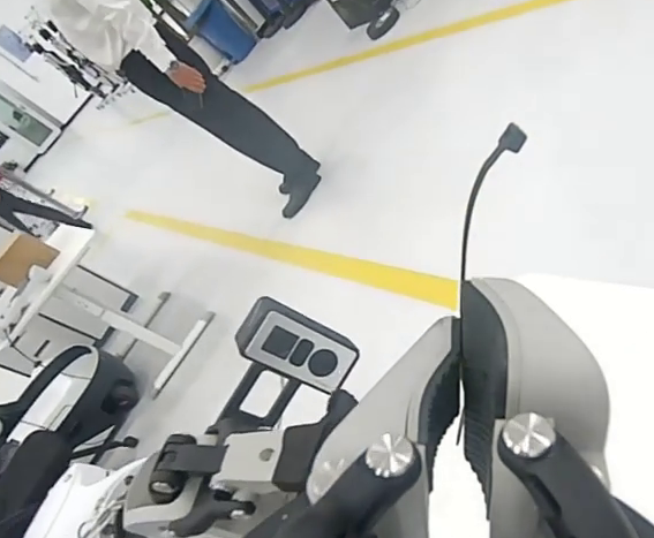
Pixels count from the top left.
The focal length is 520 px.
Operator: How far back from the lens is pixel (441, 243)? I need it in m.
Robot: 1.844 metres
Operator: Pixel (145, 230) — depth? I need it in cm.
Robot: 466.5 centimetres
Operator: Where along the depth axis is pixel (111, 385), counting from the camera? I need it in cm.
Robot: 286.9 centimetres
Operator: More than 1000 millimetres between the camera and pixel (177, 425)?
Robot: yes
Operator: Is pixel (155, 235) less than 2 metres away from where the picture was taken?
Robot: no
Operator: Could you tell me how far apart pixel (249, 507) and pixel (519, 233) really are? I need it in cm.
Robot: 153.8 centimetres
